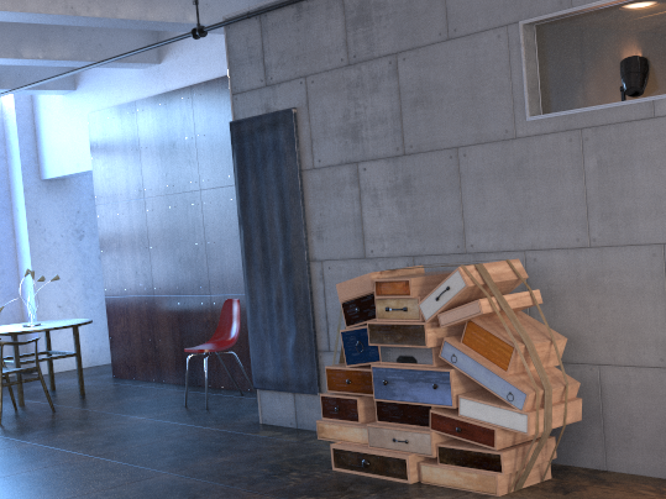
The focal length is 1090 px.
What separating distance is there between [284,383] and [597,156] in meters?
3.50

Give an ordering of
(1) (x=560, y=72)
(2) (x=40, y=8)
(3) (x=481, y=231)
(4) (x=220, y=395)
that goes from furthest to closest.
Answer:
(4) (x=220, y=395), (2) (x=40, y=8), (3) (x=481, y=231), (1) (x=560, y=72)

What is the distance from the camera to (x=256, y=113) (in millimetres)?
8795

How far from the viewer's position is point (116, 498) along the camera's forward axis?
6.89 meters

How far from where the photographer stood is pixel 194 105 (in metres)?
11.3

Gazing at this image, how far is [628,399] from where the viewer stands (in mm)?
6252

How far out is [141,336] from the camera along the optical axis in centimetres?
1256

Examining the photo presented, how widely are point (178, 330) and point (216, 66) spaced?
2905mm

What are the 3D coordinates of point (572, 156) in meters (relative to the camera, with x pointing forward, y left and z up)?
(6.43, -1.41, 0.55)

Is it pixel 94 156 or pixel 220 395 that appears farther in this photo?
pixel 94 156

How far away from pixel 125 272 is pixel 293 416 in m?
4.61

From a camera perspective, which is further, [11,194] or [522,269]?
[11,194]

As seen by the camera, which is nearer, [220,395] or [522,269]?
[522,269]

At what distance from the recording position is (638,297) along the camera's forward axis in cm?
615

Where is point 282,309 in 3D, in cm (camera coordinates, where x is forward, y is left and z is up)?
(869, 40, -48)

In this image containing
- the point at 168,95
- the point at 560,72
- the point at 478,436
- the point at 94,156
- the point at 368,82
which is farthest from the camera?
the point at 94,156

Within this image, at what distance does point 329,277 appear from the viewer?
826cm

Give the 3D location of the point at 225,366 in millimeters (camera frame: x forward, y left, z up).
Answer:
(10662, 1043, -1138)

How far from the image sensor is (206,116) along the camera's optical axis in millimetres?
11160

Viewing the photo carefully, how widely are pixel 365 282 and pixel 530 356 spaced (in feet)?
4.25

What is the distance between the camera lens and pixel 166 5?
9.56 meters

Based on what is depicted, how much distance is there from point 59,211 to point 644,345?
32.5 ft

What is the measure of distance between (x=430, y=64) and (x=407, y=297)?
1710 mm
